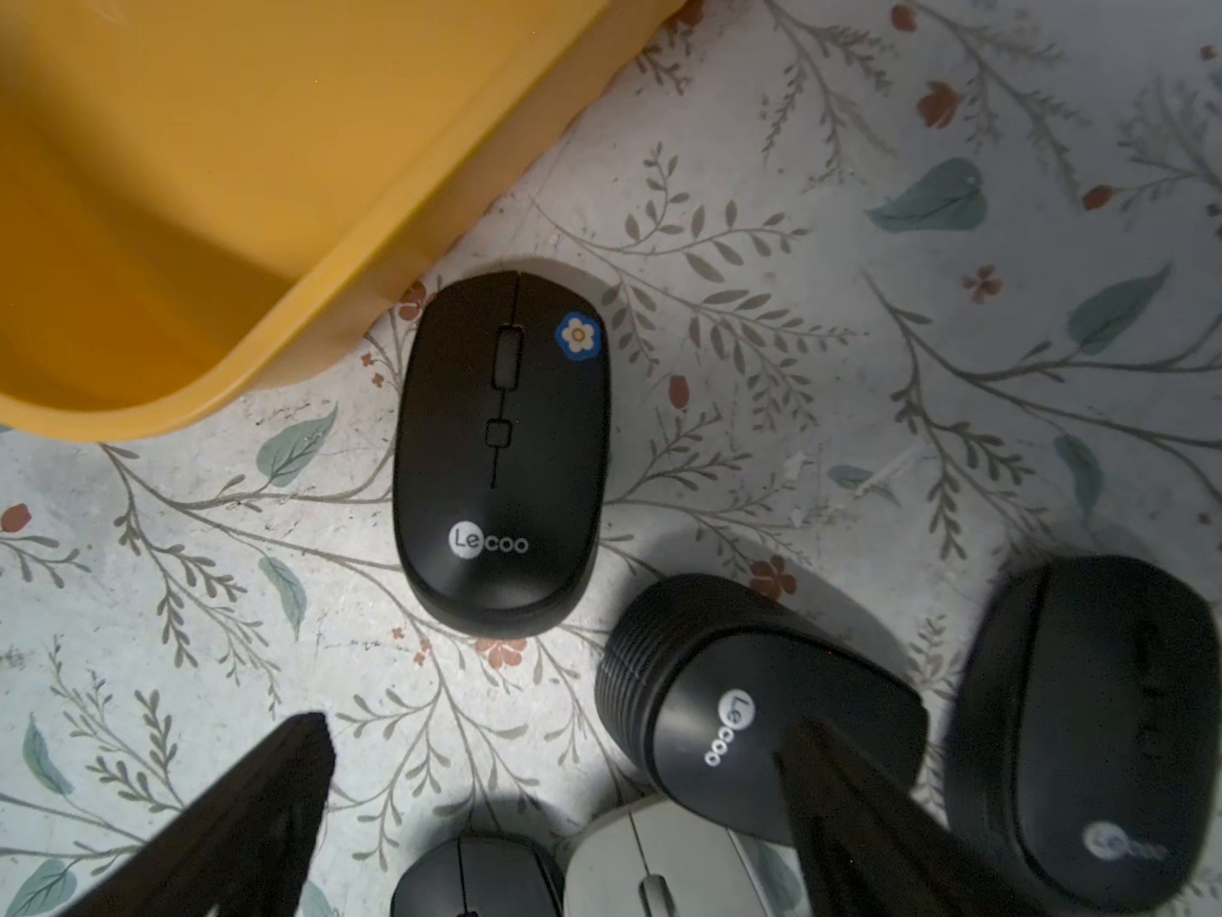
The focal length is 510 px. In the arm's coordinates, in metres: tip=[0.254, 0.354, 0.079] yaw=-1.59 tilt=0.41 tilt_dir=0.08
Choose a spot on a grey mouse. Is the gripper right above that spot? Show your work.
Grey mouse: pixel (487, 873)
Where the gripper would land: (574, 605)
Gap right in the picture ≈ -0.025 m
Gap up in the picture ≈ -0.073 m
Picture right, in the arm's axes = (cos(yaw), sin(yaw)) = (cos(-1.59), sin(-1.59)) = (-0.019, -1.000)
Picture up, in the arm's axes = (-sin(yaw), cos(yaw)) = (1.000, -0.019)
Move = gap right · picture right + gap up · picture up = -0.025 · (-0.019, -1.000) + (-0.073) · (1.000, -0.019) = (-0.073, 0.026) m
Goal = tip + move = (0.254, 0.354) + (-0.073, 0.026) = (0.181, 0.380) m
Length of the move = √((-0.073)² + 0.026²) = 0.077 m
Lined up (within 0.02 m)? 0.077 ≥ 0.02, so no
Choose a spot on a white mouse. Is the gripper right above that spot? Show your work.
White mouse: pixel (655, 861)
Where the gripper would land: (574, 605)
Gap right in the picture ≈ 0.026 m
Gap up in the picture ≈ -0.069 m
Picture right, in the arm's axes = (cos(yaw), sin(yaw)) = (cos(-1.59), sin(-1.59)) = (-0.019, -1.000)
Picture up, in the arm's axes = (-sin(yaw), cos(yaw)) = (1.000, -0.019)
Move = gap right · picture right + gap up · picture up = 0.026 · (-0.019, -1.000) + (-0.069) · (1.000, -0.019) = (-0.069, -0.025) m
Goal = tip + move = (0.254, 0.354) + (-0.069, -0.025) = (0.185, 0.329) m
Length of the move = √((-0.069)² + (-0.025)²) = 0.073 m
Lined up (within 0.02 m)? 0.073 ≥ 0.02, so no
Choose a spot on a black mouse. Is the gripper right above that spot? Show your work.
Black mouse: pixel (508, 403)
Where the gripper would land: (574, 605)
Gap right in the picture ≈ -0.017 m
Gap up in the picture ≈ 0.060 m
Picture right, in the arm's axes = (cos(yaw), sin(yaw)) = (cos(-1.59), sin(-1.59)) = (-0.019, -1.000)
Picture up, in the arm's axes = (-sin(yaw), cos(yaw)) = (1.000, -0.019)
Move = gap right · picture right + gap up · picture up = -0.017 · (-0.019, -1.000) + 0.060 · (1.000, -0.019) = (0.060, 0.016) m
Goal = tip + move = (0.254, 0.354) + (0.060, 0.016) = (0.314, 0.370) m
Length of the move = √(0.060² + 0.016²) = 0.062 m
Lined up (within 0.02 m)? 0.062 ≥ 0.02, so no
